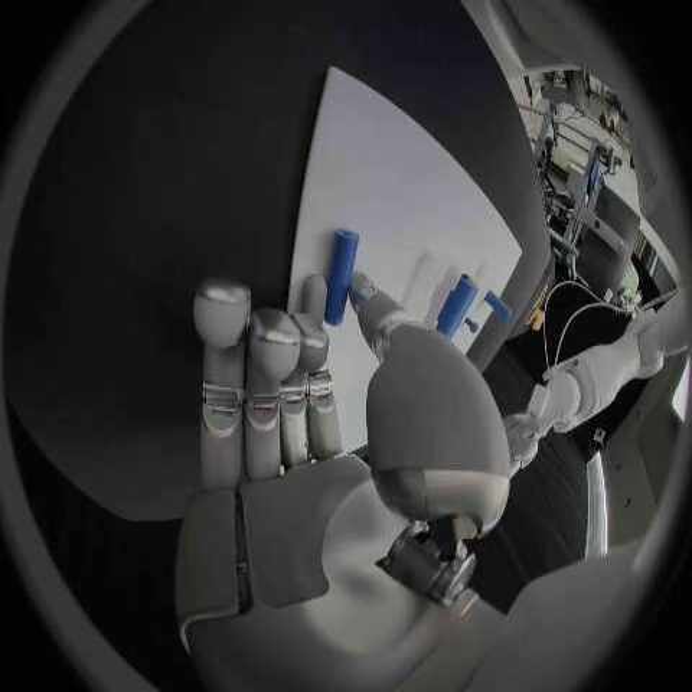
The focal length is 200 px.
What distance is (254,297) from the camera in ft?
0.385

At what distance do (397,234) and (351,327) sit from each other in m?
0.074

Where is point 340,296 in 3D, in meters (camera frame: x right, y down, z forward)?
(0.000, -0.026, 0.125)

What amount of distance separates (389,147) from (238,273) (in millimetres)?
112

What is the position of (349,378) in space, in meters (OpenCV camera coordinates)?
(0.009, 0.029, 0.207)

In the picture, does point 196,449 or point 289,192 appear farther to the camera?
point 196,449

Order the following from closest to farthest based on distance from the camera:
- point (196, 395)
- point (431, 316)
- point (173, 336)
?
point (173, 336) → point (196, 395) → point (431, 316)

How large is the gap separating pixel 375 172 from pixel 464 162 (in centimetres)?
10.0

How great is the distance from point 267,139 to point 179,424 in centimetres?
19.7

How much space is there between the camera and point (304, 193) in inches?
3.67

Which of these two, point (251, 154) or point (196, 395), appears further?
point (196, 395)

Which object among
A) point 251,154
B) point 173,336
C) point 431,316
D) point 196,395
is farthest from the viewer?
point 431,316

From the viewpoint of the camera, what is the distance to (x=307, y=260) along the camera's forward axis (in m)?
0.118

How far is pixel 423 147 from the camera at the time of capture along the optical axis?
10.0cm

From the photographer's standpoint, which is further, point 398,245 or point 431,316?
point 431,316

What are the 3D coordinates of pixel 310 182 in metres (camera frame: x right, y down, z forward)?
(-0.017, -0.071, 0.091)

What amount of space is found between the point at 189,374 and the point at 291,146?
143 millimetres

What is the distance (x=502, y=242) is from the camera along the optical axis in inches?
8.13

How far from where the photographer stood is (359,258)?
0.135 meters

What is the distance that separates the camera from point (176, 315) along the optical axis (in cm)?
9.7

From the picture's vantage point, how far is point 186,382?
0.407 ft

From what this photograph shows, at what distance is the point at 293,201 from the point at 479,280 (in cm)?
25.8

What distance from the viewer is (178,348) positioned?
0.354ft
